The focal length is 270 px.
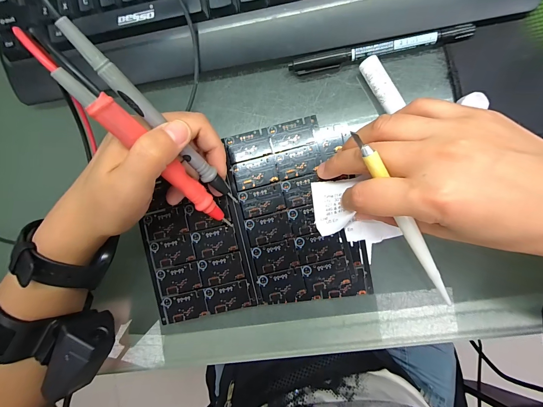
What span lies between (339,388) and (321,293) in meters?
0.174

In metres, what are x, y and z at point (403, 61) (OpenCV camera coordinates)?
(0.108, -0.116, 0.221)

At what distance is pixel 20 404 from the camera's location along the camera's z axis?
8.48 inches

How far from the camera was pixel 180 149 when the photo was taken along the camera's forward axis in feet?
0.538

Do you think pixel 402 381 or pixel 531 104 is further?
pixel 402 381

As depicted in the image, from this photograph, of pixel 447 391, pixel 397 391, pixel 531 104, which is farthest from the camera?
pixel 447 391

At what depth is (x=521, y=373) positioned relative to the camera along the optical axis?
0.465m

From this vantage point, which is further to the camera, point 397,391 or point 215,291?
point 397,391

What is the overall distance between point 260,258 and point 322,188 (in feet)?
0.256

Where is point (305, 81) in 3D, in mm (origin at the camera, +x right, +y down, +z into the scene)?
(29, -105, 233)

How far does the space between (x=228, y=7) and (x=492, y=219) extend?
0.755ft

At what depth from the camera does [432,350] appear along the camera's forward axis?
1.404 ft

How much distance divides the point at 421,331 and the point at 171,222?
0.754 feet

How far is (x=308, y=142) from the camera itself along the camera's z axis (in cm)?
22.7

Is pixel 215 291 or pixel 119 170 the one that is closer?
pixel 119 170

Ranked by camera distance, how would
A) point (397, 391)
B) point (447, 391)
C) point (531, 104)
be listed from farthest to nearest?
point (447, 391) → point (397, 391) → point (531, 104)

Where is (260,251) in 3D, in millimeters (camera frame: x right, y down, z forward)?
(-9, 40, 227)

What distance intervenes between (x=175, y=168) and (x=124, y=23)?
14.1 cm

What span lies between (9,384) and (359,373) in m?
0.352

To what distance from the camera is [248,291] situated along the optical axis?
0.227 meters

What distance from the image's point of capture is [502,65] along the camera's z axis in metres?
0.208

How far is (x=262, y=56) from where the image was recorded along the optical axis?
0.229 meters

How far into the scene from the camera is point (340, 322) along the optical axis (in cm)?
23.7
